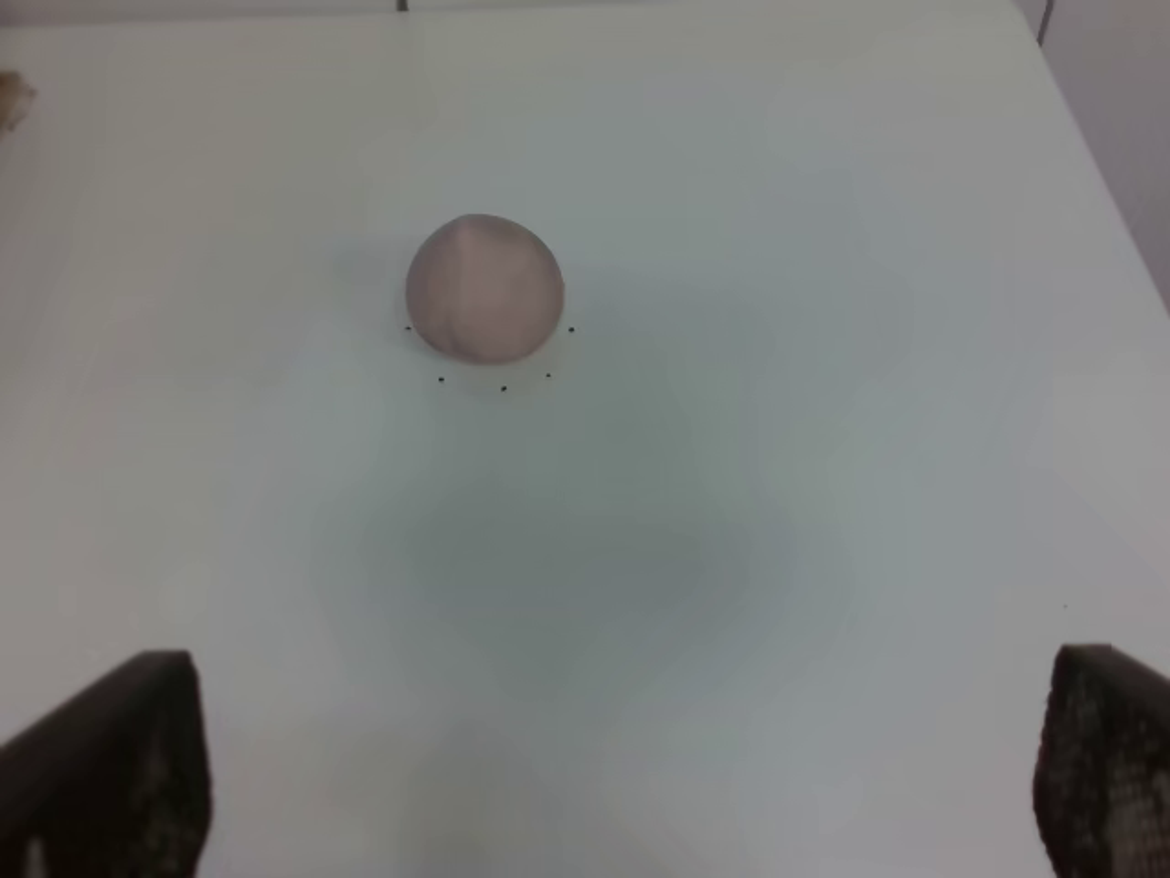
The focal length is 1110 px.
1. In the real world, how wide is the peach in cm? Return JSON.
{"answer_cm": 6.6}
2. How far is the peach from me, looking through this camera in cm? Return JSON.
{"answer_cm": 44.9}
